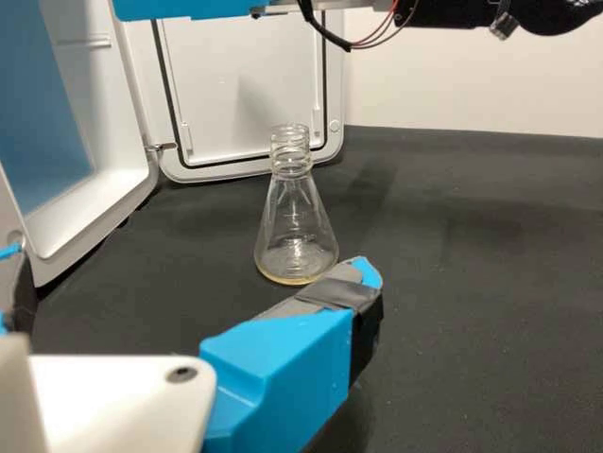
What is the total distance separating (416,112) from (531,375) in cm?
55.4

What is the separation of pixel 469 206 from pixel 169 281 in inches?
13.47

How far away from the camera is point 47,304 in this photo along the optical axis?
36.9 centimetres

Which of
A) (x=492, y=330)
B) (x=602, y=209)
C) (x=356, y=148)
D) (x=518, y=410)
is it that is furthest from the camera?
(x=356, y=148)

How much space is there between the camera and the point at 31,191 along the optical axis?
469 millimetres

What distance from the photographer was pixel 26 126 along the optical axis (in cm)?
46.1

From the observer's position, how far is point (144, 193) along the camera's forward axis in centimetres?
53.5

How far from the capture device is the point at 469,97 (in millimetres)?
709

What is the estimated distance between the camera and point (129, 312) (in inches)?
13.91

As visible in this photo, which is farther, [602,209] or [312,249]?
[602,209]

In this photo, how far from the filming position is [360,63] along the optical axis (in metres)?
0.74

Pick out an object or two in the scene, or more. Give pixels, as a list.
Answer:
- clear conical flask [294, 213]

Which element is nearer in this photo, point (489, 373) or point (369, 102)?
point (489, 373)

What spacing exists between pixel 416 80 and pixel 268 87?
11.62 inches

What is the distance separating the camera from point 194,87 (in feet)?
1.74

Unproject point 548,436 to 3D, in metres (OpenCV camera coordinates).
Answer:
(0.141, 0.120, 0.245)

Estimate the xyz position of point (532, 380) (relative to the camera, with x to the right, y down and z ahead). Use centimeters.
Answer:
(15.0, 10.0, 27.9)

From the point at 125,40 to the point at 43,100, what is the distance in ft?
0.37
